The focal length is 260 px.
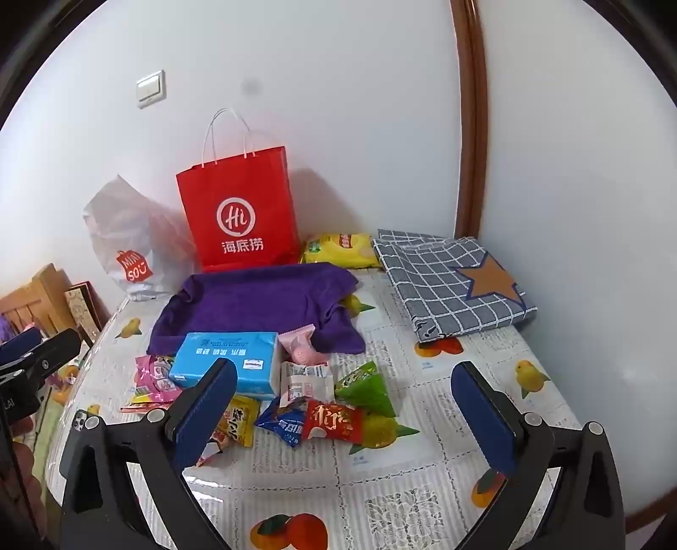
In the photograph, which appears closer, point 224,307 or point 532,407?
point 532,407

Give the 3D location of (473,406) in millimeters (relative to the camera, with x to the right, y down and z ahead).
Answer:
(50, 46, 84)

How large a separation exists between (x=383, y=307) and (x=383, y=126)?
423mm

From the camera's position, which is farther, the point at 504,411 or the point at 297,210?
the point at 297,210

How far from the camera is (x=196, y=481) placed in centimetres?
20.8

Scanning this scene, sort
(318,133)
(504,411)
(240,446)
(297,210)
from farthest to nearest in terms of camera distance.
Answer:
(297,210) → (318,133) → (240,446) → (504,411)

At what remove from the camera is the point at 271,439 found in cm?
27.2

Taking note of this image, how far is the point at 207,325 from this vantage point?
0.438 metres

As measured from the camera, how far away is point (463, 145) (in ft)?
1.817

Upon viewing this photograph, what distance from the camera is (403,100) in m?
0.493

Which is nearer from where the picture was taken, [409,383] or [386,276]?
[409,383]

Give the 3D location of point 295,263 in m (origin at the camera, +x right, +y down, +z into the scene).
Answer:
(-0.103, -0.053, 0.549)

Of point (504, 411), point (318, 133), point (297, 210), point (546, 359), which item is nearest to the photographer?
point (504, 411)

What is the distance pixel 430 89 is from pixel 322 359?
2.128 ft

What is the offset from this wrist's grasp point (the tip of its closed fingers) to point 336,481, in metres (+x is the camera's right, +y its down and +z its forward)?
(-0.010, 0.173, 0.096)

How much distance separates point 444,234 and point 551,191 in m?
0.375

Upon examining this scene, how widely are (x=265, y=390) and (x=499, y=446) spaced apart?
0.290 metres

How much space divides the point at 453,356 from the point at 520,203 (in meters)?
0.368

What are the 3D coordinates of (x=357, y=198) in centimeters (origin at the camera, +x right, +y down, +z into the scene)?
(3.3, -22.2, 62.1)

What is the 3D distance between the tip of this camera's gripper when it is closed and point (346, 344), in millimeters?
264

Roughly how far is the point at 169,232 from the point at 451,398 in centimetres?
63.3

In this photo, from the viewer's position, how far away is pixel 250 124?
18.94 inches

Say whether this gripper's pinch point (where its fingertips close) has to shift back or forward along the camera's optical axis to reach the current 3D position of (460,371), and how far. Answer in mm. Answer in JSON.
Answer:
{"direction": "back", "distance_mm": 30}

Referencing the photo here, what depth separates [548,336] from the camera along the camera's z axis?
1.291 ft

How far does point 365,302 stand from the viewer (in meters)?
0.479

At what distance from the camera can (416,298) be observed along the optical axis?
43.4 cm

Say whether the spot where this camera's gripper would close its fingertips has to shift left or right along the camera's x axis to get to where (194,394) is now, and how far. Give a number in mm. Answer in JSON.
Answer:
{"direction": "left", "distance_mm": 54}
